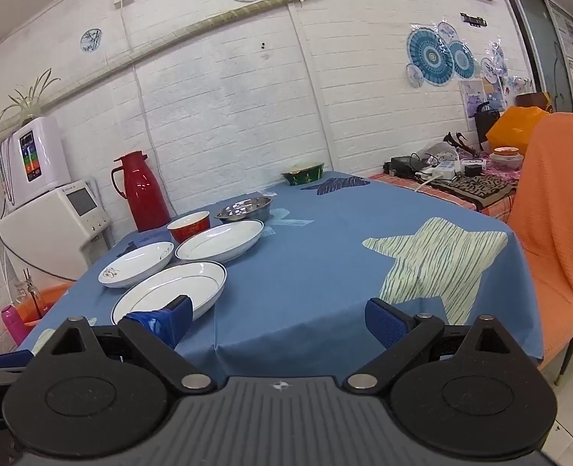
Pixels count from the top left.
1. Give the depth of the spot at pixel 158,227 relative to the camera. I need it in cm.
96.5 cm
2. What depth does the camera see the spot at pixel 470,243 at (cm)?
32.0 cm
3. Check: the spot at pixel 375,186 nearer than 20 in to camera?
No
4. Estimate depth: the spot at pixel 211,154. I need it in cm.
105.0 cm
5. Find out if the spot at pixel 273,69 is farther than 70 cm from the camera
Yes
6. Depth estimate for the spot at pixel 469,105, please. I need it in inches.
47.3 in
